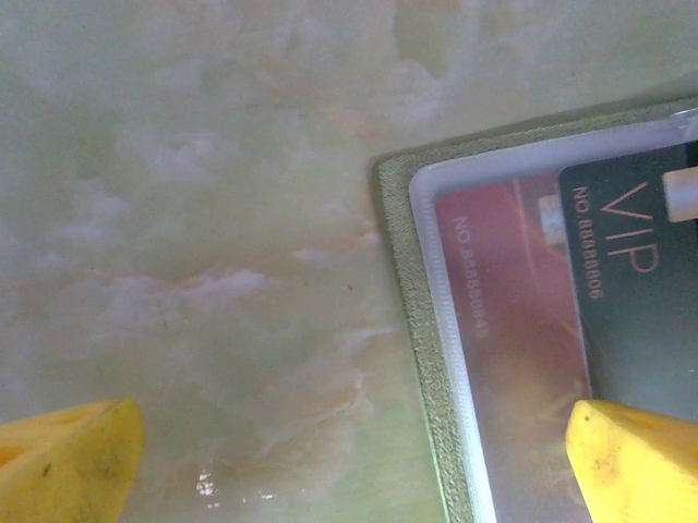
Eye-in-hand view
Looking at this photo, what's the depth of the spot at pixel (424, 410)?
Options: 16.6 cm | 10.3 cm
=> 10.3 cm
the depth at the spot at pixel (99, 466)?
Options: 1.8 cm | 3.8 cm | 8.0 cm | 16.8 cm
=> 8.0 cm
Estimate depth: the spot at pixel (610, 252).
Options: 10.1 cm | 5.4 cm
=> 10.1 cm
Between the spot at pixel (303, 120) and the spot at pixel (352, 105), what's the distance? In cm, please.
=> 1.2 cm.
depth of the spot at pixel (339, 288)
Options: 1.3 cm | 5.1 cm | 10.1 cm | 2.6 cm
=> 10.1 cm
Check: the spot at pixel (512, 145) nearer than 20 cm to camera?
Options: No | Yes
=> Yes
